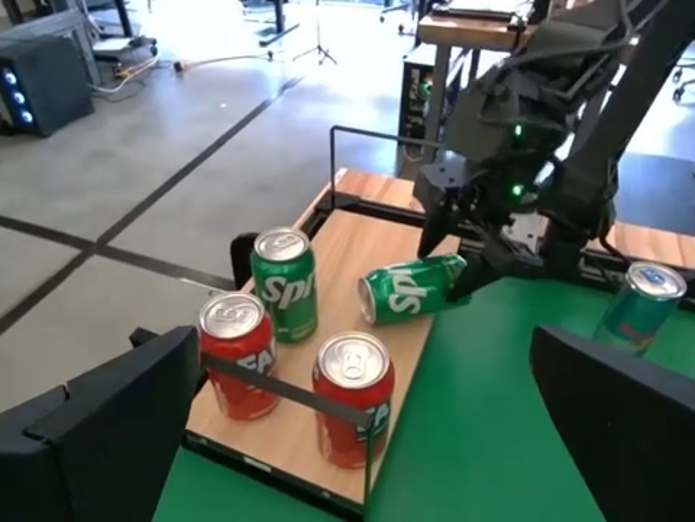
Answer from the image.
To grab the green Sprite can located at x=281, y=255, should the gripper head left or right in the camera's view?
left
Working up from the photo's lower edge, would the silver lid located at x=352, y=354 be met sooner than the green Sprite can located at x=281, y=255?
yes
